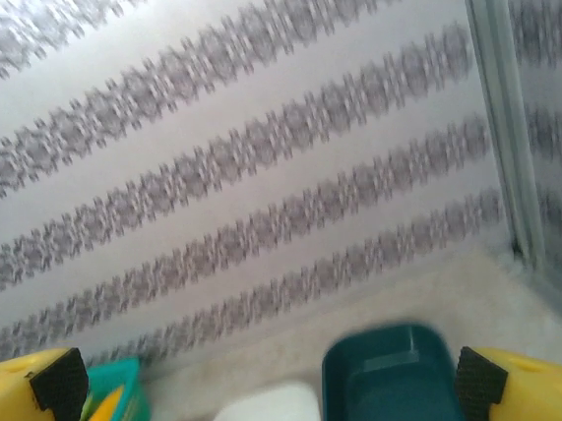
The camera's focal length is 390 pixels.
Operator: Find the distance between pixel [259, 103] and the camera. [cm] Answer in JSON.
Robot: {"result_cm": 55.8}
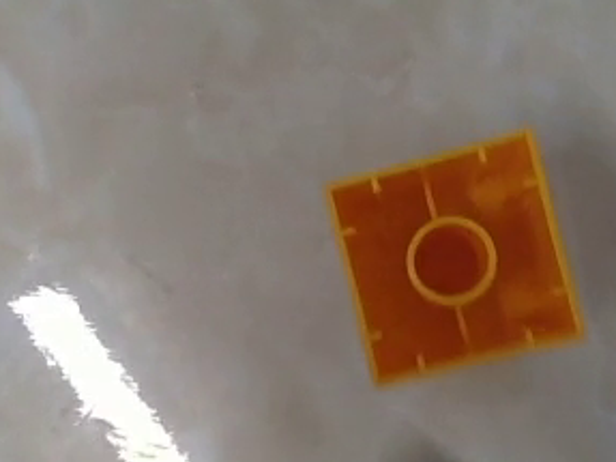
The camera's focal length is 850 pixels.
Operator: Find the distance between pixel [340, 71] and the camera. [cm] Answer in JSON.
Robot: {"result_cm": 17.1}
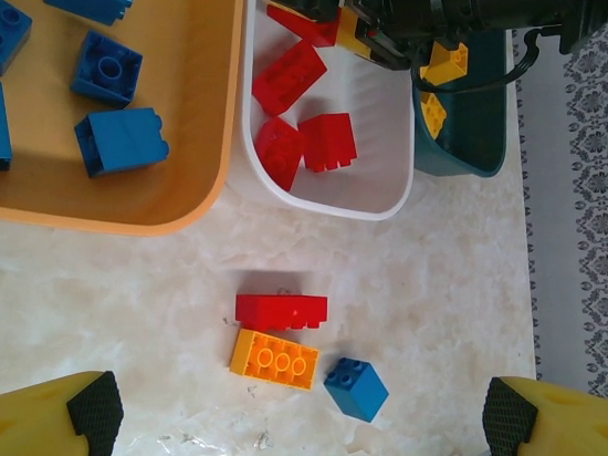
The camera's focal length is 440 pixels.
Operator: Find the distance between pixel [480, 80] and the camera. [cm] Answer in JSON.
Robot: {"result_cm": 49.7}
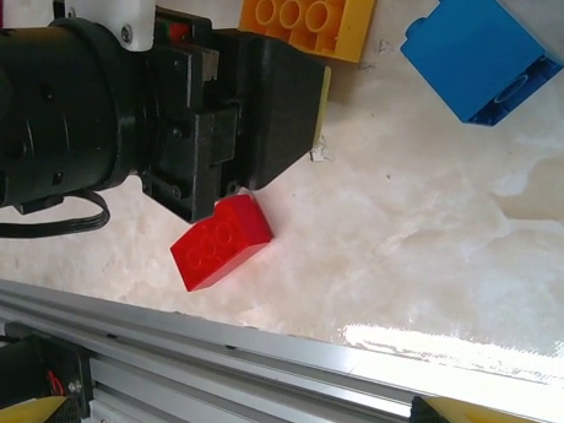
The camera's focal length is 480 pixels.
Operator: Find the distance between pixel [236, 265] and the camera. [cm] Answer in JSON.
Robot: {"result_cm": 28.8}
